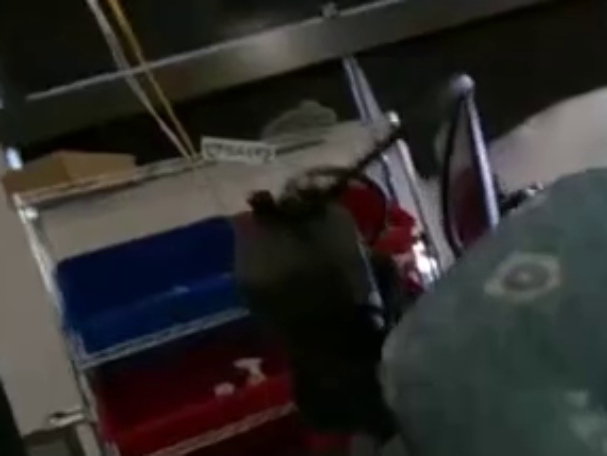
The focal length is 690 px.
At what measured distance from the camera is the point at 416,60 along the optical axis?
313.0 centimetres

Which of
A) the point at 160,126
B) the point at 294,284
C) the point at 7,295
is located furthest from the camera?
the point at 160,126

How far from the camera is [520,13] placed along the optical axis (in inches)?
122.94

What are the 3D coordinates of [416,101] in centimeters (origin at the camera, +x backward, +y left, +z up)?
(-312.4, -51.7, 57.3)

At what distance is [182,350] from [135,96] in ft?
3.918

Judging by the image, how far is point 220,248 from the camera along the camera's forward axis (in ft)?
7.970

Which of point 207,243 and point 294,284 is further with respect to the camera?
point 207,243

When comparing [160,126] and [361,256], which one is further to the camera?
[160,126]

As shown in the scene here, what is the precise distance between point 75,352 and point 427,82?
72.92 inches

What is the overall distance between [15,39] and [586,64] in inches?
95.70

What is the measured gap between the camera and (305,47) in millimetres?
3090

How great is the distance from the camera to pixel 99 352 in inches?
86.44

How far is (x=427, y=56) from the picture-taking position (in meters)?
3.130

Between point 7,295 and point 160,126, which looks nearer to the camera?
point 7,295

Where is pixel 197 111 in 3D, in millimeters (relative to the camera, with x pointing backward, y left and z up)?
(-3089, 423, 483)

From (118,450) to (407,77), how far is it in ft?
6.349

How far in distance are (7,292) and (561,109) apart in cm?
235.4

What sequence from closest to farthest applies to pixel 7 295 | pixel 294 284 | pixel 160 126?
pixel 294 284 → pixel 7 295 → pixel 160 126

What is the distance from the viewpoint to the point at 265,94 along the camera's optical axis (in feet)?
10.166

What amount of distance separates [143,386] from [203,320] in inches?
10.64

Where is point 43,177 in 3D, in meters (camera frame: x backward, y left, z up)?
(-2.182, 0.721, 0.138)

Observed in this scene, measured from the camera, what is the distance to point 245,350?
236.5 cm

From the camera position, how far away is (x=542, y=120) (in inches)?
122.16
